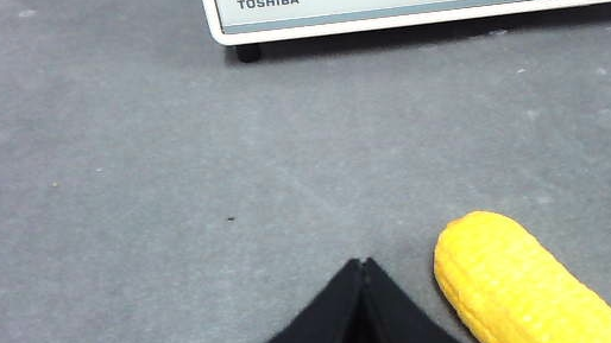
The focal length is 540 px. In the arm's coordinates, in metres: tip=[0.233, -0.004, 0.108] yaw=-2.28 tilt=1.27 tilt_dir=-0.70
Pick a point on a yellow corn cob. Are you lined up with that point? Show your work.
Yellow corn cob: at (548, 328)
Where the gripper would land if lowered vertically: below the image
Gap right in the image ≈ 0.060 m
Gap up in the image ≈ 0.033 m
Image right, in the arm's axes = (cos(yaw), sin(yaw)) = (cos(-2.28), sin(-2.28)) = (-0.651, -0.759)
Image up, in the arm's axes = (-sin(yaw), cos(yaw)) = (0.759, -0.651)
Move = gap right × image right + gap up × image up = 0.060 × (-0.651, -0.759) + 0.033 × (0.759, -0.651) = (-0.014, -0.067) m
Goal = tip + move = (0.233, -0.004) + (-0.014, -0.067) = (0.219, -0.071) m
Length of the move = √((-0.014)² + (-0.067)²) = 0.068 m
Lined up (within 0.02 m)? 0.068 ≥ 0.02, so no
